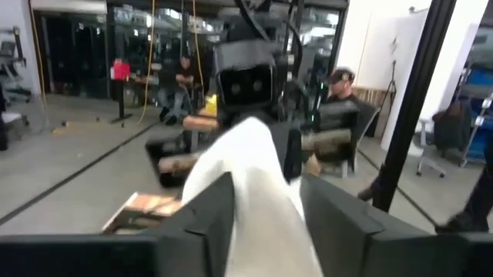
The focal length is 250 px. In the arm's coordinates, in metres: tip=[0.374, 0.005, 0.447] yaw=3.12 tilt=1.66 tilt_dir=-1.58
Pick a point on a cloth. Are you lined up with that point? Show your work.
Cloth: at (250, 191)
Spot straight below the gripper: (265, 223)
Offset right in the picture ≈ -0.008 m
Offset up in the picture ≈ 0.002 m
Picture right, in the arm's axes = (cos(yaw), sin(yaw)) = (cos(3.12), sin(3.12)) = (-1.000, 0.022)
Picture up, in the arm's axes = (-sin(yaw), cos(yaw)) = (-0.022, -1.000)
Move = offset right × picture right + offset up × picture up = -0.008 × (-1.000, 0.022) + 0.002 × (-0.022, -1.000) = (0.008, -0.002) m
New position = tip + move = (0.374, 0.005) + (0.008, -0.002) = (0.382, 0.003) m
Length of the move = √(0.008² + (-0.002)²) = 0.008 m
Lined up (within 0.02 m)? 0.008 < 0.02, so yes
